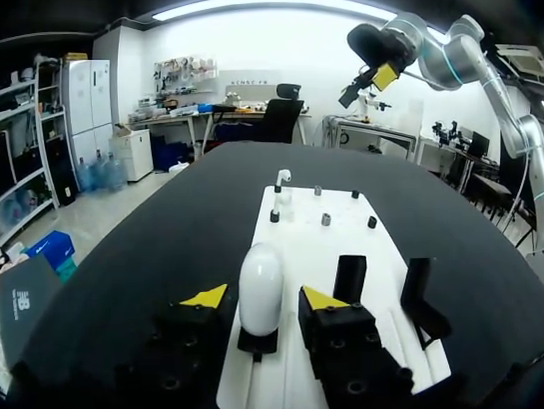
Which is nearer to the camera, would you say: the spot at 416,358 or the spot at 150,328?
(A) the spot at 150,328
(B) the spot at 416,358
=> (B) the spot at 416,358
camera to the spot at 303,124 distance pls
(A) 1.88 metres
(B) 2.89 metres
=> (B) 2.89 metres
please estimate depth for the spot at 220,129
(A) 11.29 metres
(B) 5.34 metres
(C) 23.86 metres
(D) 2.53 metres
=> (D) 2.53 metres
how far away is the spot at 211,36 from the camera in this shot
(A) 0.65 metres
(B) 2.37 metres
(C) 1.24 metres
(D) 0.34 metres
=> (B) 2.37 metres
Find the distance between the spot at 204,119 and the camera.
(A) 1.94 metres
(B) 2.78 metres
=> (B) 2.78 metres
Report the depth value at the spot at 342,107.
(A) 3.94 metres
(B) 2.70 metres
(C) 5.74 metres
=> (B) 2.70 metres
